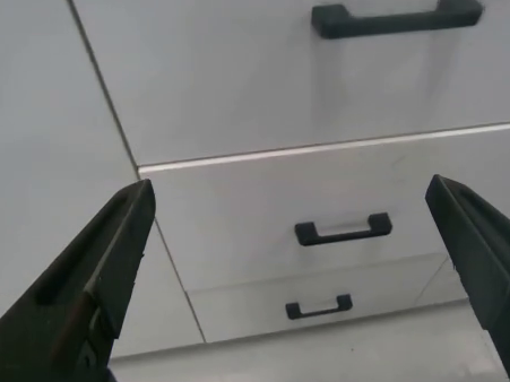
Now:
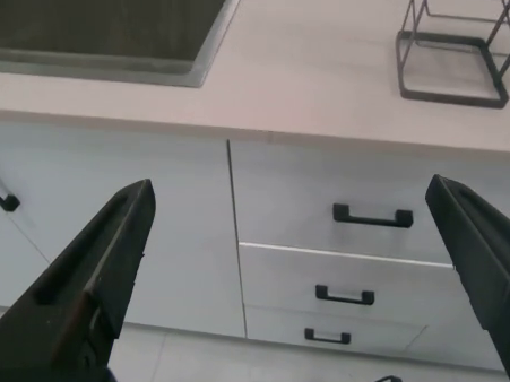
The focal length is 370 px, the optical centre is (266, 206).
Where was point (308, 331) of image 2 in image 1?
[291, 308]
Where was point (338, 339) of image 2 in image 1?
[334, 307]
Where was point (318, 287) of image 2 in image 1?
[299, 227]
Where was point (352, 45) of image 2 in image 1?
out of view
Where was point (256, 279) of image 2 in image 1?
[198, 237]
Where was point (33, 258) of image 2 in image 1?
out of view
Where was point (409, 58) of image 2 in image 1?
out of view
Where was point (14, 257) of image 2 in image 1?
out of view
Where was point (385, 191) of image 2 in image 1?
out of view
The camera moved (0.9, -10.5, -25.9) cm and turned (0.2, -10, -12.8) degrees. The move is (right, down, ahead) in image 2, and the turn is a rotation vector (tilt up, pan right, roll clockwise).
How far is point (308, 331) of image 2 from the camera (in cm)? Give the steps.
In image 1: (291, 308)
Lens distortion: small
Without the rotation = (291, 308) rotated by (-0.2, 10, 12.8) degrees = (333, 322)
Shift in x = 333 - 308 = 25 px
Pixels from centre = 333 - 266 = 67 px
Depth = (focal length · move right - pixels from centre · move ahead) / shift = (370 · 0.9 - 67 · (-25.9)) / 25 = (333 - (-1735.3)) / 25 = 2068.3 / 25 = 82.7 cm
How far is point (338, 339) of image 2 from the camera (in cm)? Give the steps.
In image 1: (334, 307)
Lens distortion: small
Without the rotation = (334, 307) rotated by (-0.2, 10, 12.8) degrees = (377, 333)
Shift in x = 377 - 338 = 39 px
Pixels from centre = 377 - 266 = 111 px
Depth = (focal length · move right - pixels from centre · move ahead) / shift = (370 · 0.9 - 111 · (-25.9)) / 39 = (333 - (-2874.9)) / 39 = 3207.9 / 39 = 82.3 cm
